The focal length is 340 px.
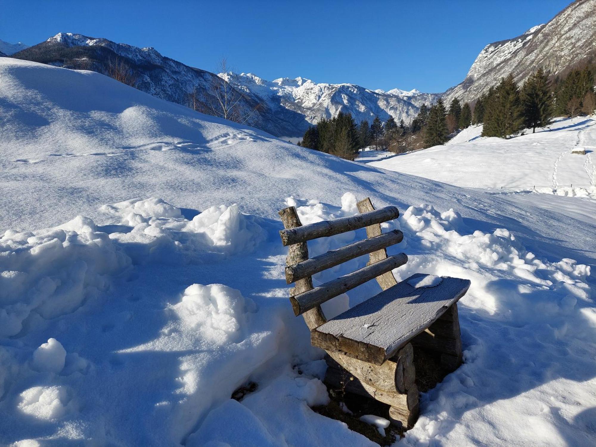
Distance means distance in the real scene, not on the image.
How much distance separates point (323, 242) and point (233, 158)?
14.5ft

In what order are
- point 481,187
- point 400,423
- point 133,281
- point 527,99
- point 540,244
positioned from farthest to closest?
point 527,99, point 481,187, point 540,244, point 133,281, point 400,423

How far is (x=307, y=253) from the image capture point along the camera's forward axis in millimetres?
2848

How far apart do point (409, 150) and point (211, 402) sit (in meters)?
57.0

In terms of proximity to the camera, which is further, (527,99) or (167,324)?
(527,99)

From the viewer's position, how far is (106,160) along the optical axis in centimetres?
646

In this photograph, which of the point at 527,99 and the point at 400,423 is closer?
the point at 400,423

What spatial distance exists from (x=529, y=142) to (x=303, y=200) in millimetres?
33174

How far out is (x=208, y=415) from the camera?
2.21m

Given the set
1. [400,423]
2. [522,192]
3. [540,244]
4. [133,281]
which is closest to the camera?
[400,423]

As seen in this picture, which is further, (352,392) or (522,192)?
(522,192)

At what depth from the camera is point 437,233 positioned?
5.63 metres

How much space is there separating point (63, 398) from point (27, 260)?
1316 mm

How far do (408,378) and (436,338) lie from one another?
0.87 m

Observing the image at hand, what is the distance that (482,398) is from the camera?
2.75 m

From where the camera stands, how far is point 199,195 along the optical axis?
584 centimetres

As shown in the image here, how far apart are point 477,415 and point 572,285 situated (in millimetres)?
2949

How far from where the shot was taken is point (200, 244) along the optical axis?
3.96 metres

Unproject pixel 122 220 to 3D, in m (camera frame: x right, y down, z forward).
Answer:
(-2.23, -0.03, 4.34)

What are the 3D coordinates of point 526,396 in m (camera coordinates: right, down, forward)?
(1.83, 1.39, 2.74)

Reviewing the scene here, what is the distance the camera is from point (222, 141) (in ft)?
29.3

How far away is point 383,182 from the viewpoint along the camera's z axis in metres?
8.66

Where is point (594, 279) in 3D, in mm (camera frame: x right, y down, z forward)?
(4439, 831, 5105)
